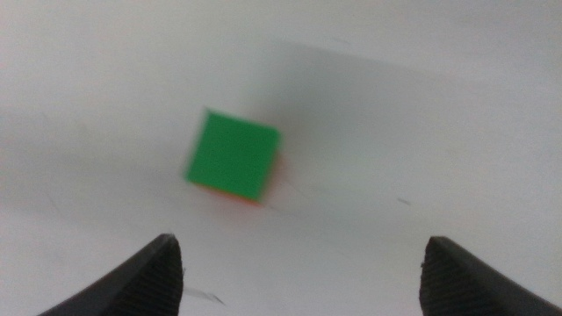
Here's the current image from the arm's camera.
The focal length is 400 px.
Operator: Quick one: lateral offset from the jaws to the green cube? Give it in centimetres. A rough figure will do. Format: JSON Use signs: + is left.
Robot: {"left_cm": 4}
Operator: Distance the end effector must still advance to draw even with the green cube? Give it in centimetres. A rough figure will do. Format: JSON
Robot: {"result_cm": 14}
